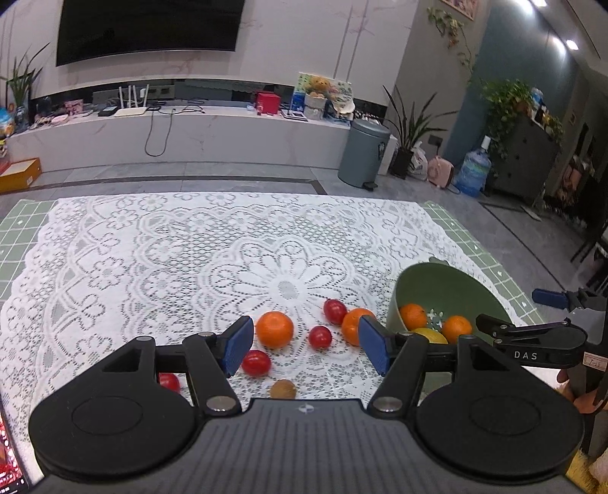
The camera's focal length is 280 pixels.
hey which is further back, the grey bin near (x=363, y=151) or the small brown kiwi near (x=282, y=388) The grey bin.
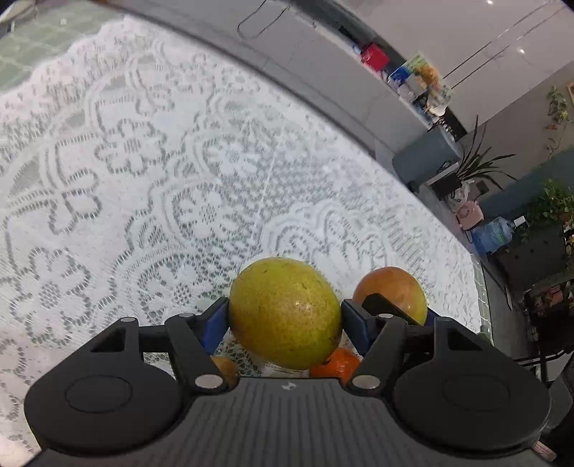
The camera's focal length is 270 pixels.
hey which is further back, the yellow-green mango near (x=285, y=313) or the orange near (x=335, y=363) The orange.
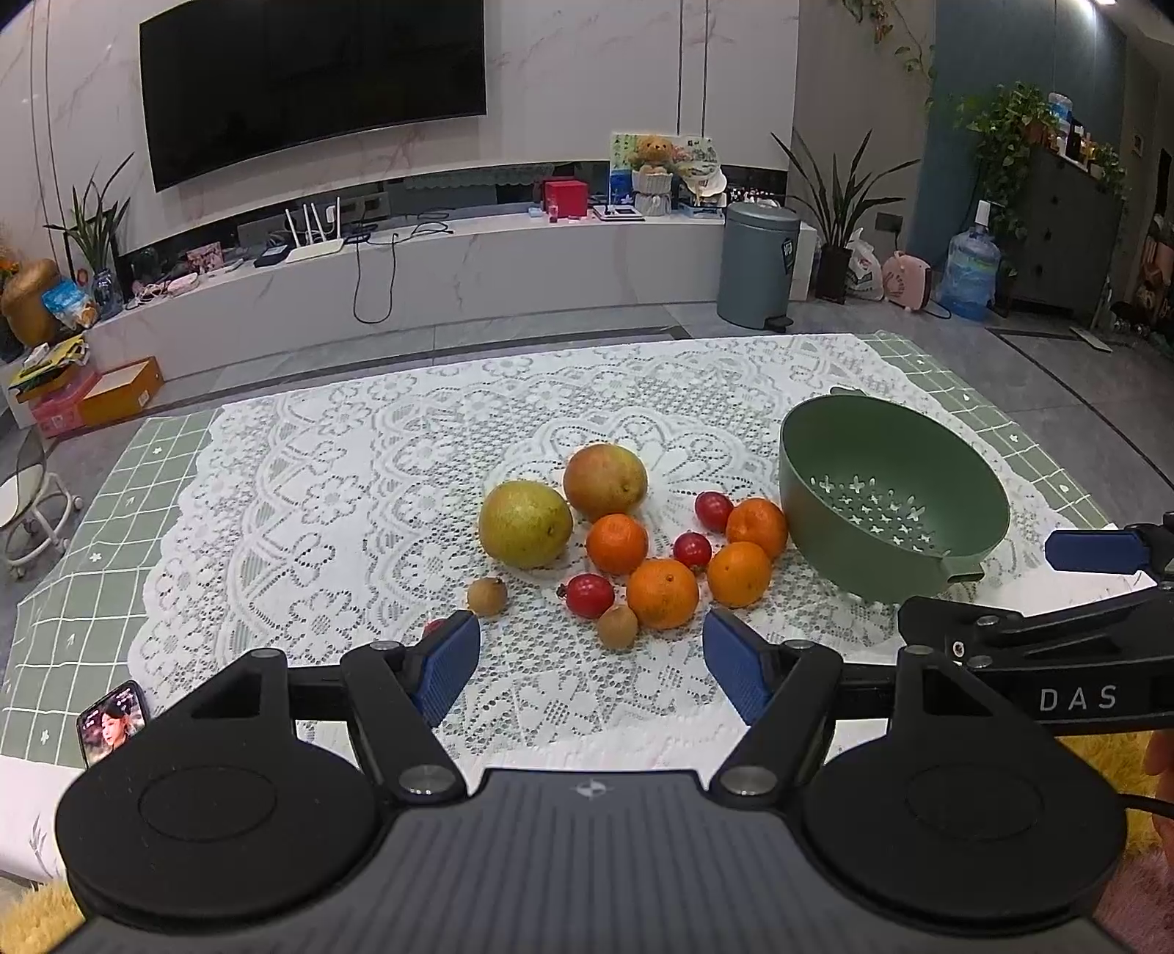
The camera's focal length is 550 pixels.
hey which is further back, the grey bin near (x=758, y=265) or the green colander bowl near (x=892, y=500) The grey bin.
